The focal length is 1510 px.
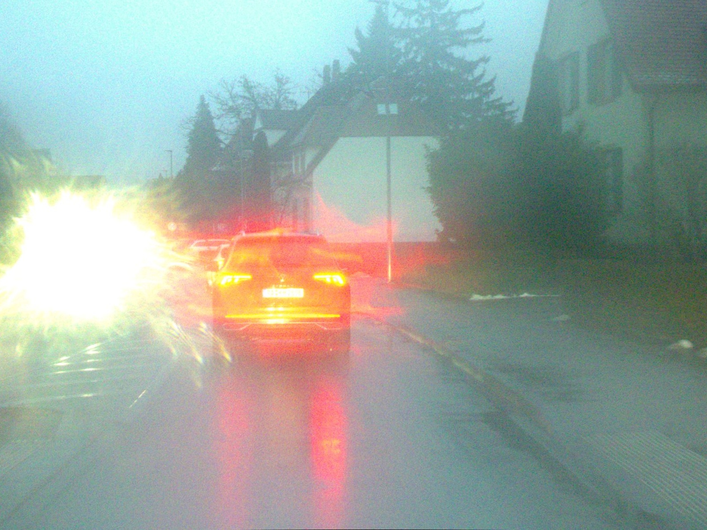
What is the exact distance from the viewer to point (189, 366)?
1834 centimetres

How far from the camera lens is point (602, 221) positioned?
3423 centimetres

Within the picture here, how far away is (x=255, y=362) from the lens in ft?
61.1

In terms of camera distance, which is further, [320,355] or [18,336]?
[320,355]

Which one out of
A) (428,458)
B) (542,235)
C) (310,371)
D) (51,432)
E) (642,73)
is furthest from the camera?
(642,73)

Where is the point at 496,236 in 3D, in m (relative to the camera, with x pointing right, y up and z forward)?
(3.40, 0.67, 35.82)

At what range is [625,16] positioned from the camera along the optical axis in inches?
1486

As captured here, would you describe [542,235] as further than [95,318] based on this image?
Yes

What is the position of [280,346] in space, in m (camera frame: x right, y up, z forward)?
(-0.90, -0.99, 18.69)

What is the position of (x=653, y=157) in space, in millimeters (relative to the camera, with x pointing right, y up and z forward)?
(7257, 2586, 36556)

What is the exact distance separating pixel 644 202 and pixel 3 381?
27.6m

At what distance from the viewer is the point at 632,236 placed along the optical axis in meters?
38.1

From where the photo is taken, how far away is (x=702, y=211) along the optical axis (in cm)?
3468

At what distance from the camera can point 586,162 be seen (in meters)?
33.8

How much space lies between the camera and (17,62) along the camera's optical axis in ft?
38.9

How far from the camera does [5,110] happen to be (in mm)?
11821

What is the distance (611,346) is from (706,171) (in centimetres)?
1602

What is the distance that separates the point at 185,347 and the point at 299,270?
169cm

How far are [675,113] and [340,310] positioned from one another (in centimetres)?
1977

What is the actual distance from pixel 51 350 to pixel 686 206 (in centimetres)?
2509

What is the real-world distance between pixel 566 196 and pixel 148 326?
55.4ft

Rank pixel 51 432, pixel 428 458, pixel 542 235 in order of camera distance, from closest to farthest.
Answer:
pixel 428 458
pixel 51 432
pixel 542 235

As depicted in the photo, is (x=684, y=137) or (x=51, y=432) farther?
(x=684, y=137)
